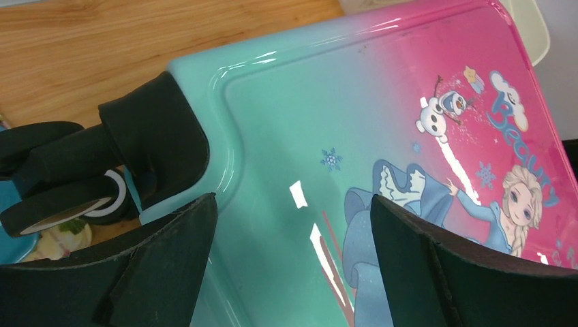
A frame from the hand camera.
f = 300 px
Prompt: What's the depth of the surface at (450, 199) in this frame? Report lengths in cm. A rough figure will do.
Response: 21 centimeters

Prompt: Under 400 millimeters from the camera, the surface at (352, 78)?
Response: yes

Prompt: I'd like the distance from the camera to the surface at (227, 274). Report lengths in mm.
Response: 147 millimeters

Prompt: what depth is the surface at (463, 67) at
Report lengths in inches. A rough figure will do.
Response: 10 inches

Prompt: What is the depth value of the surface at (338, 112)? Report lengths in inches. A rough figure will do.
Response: 7 inches

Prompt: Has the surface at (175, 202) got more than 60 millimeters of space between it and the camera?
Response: yes

